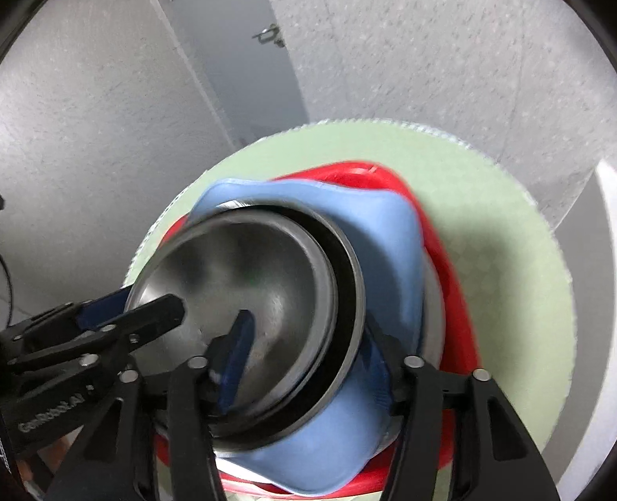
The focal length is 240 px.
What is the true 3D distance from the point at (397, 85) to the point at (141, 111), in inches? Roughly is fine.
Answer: approx. 54 inches
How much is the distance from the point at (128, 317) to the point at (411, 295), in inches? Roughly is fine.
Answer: approx. 6 inches
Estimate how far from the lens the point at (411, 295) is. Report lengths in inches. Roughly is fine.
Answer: approx. 5 inches
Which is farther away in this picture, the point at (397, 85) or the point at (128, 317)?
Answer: the point at (397, 85)
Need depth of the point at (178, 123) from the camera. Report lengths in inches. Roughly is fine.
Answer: approx. 50 inches
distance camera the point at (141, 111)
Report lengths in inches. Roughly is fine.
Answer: approx. 40 inches
